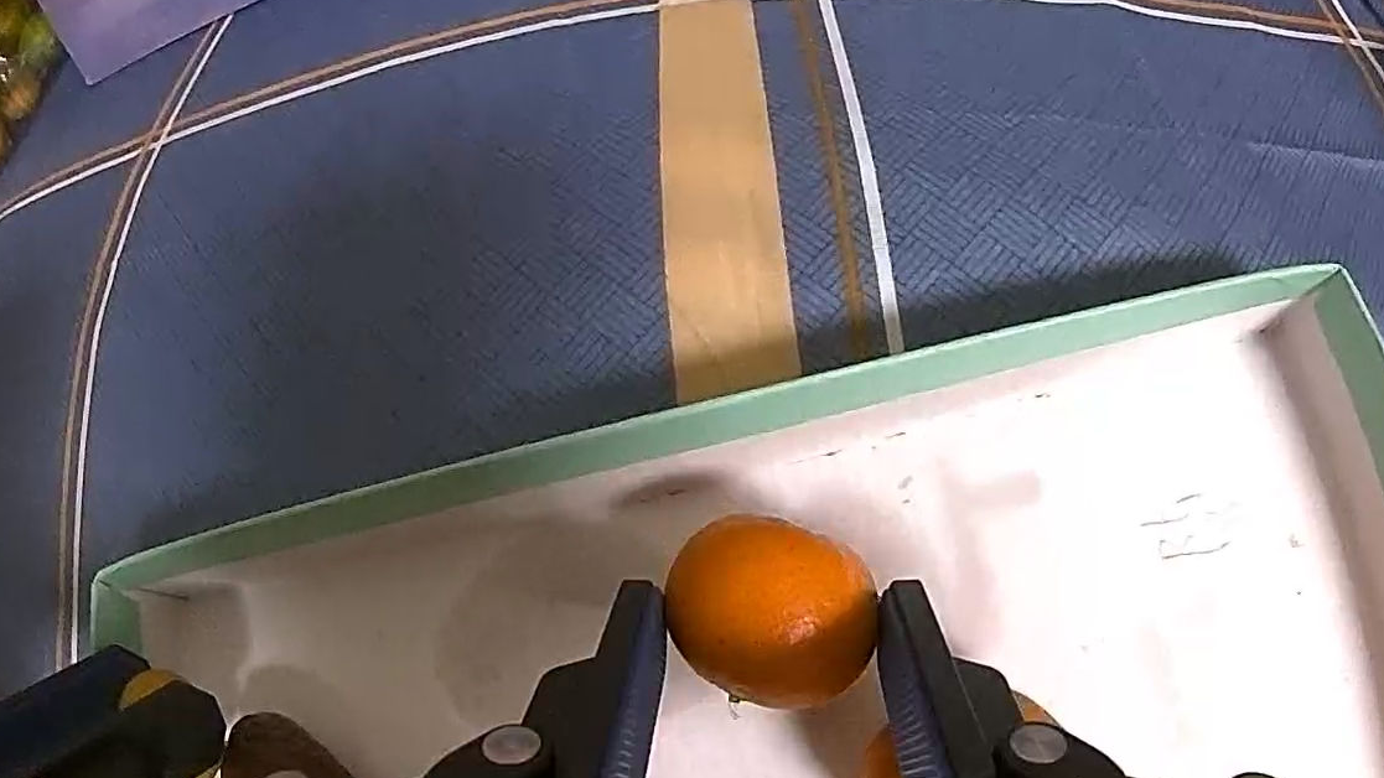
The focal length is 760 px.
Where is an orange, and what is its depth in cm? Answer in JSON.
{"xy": [770, 610], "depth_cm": 11.0}
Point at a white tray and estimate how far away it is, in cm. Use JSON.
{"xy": [1176, 509], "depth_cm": 14.2}
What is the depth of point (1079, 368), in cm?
14.4
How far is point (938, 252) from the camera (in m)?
0.159
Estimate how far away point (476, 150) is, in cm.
18.0
